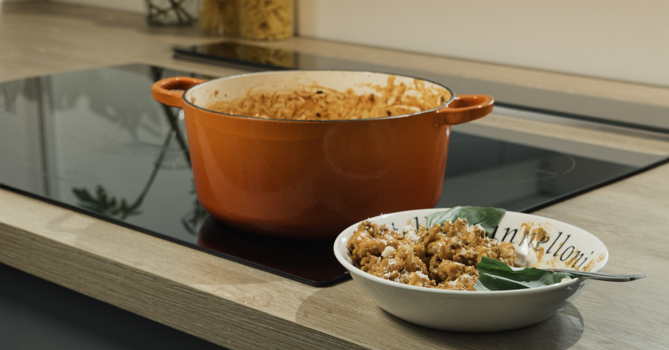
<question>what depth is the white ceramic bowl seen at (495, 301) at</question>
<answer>80.6 centimetres</answer>
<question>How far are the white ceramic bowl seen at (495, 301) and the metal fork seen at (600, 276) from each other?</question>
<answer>8.6 centimetres</answer>
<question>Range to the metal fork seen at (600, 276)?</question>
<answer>81.9 centimetres</answer>
